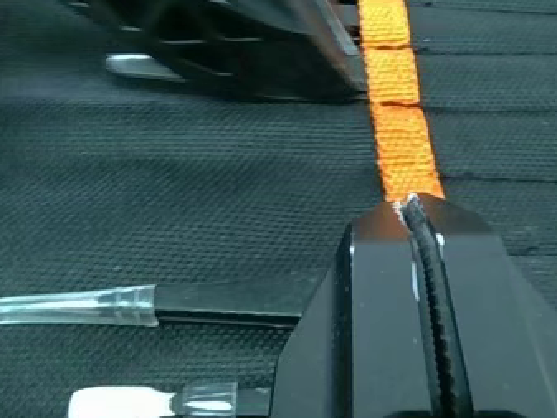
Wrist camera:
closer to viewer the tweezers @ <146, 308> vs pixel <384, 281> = pixel <384, 281>
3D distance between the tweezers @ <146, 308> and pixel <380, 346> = 1.9 inches
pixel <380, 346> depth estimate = 2.5 inches
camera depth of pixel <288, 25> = 4.4 inches
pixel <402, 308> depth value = 2.6 inches
